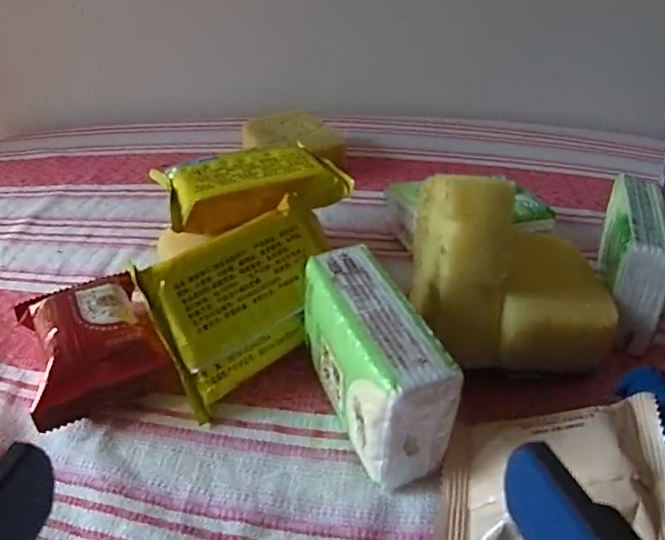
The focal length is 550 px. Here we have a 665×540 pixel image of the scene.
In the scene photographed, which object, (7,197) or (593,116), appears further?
(593,116)

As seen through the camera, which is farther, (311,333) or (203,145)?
(203,145)

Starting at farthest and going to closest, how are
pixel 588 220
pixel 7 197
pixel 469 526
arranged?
1. pixel 7 197
2. pixel 588 220
3. pixel 469 526

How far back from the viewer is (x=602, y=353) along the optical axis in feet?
0.60

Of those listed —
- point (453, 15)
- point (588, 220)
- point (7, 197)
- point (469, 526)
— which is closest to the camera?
point (469, 526)

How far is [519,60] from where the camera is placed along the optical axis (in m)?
0.39

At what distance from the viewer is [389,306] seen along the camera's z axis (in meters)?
0.16

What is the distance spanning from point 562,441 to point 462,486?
0.03 metres

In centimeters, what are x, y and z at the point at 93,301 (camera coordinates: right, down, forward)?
(-9.0, 1.1, 19.3)

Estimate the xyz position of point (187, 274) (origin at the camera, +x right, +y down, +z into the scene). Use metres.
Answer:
(-0.049, 0.001, 0.180)

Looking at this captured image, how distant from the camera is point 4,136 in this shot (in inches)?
17.90

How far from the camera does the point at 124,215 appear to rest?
299mm

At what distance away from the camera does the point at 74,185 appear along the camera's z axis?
0.34 meters

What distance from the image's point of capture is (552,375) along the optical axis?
19.0cm

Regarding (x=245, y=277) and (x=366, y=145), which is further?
(x=366, y=145)

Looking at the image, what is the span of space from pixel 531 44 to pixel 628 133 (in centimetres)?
12.0

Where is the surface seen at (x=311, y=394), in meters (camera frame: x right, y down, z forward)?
(-0.007, 0.044, 0.191)

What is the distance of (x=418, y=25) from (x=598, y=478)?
0.35m

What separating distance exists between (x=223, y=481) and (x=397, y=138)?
0.28 m

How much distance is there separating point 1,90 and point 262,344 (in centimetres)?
41.9

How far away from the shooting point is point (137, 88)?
1.400 ft

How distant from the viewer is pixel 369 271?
0.563 ft

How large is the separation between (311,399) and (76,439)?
8.5cm
